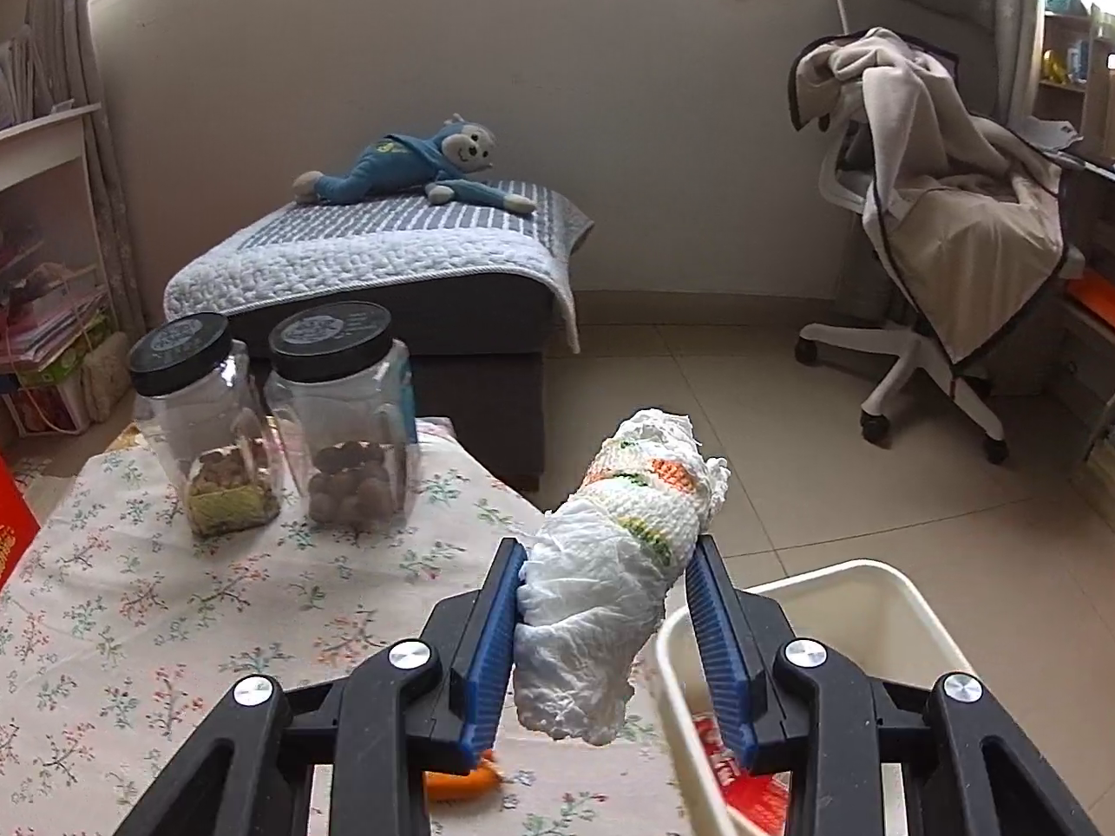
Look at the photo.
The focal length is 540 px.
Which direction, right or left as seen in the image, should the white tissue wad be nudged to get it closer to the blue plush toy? left
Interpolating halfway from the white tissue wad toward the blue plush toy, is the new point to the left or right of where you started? left
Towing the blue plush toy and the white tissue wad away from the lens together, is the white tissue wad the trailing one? yes
